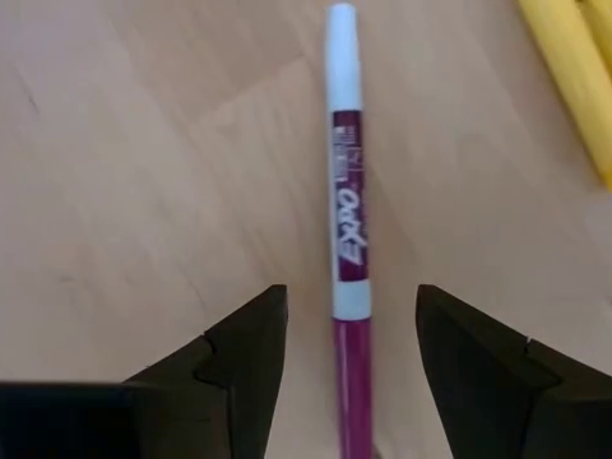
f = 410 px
### What's the range from the camera to the purple marker located at <347, 230>?
A) 9 in
B) 2 in
C) 5 in
C)

### Pixel <174, 156> is how far from the camera?
A) 9 in
B) 5 in
B)

### How far would I have to move to get from pixel <311, 102> to pixel <137, 74> in a straight line?
A) 2 in
B) 1 in
A)

